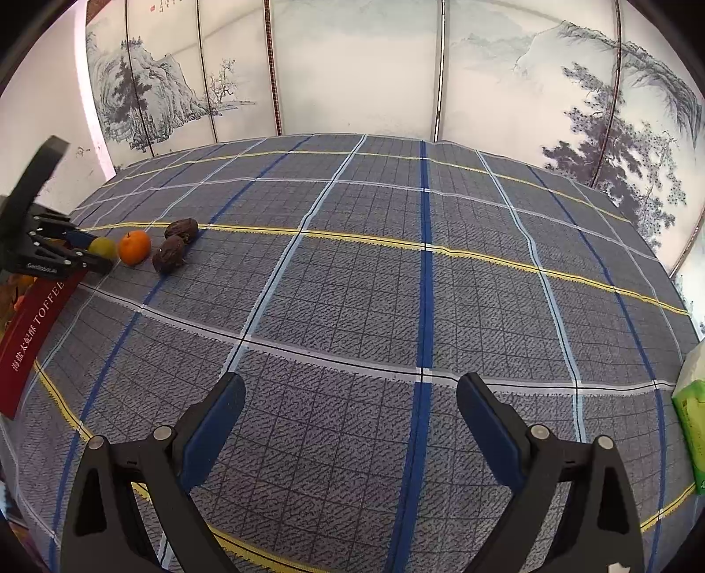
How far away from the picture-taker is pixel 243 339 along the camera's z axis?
0.151 m

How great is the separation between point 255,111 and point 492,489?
41.97 inches

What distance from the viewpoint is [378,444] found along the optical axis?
0.111m

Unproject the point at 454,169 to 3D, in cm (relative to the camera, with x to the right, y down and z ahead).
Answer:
(14.3, -17.9, 32.4)

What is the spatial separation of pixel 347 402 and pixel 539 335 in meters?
0.129

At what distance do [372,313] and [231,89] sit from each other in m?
1.070

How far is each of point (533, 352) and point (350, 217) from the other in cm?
18.2

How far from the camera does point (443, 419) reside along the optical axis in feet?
0.382

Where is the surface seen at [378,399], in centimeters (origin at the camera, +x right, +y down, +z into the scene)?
(1.3, 4.9, 12.6)

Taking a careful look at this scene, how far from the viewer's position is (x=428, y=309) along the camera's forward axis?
0.534 feet

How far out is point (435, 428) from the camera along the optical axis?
11.4 cm

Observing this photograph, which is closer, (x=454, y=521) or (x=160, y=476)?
(x=160, y=476)

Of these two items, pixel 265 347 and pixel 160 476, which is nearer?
pixel 160 476

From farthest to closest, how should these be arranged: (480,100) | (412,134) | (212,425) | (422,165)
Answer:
(412,134), (480,100), (422,165), (212,425)

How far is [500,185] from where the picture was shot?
0.295m

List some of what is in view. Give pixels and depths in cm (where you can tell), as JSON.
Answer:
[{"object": "green fruit", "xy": [104, 247]}, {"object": "green packet", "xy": [694, 423]}, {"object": "brown fruits", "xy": [170, 260], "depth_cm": 18.6}]

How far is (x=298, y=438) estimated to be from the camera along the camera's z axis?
0.372ft

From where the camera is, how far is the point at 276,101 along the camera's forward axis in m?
0.662
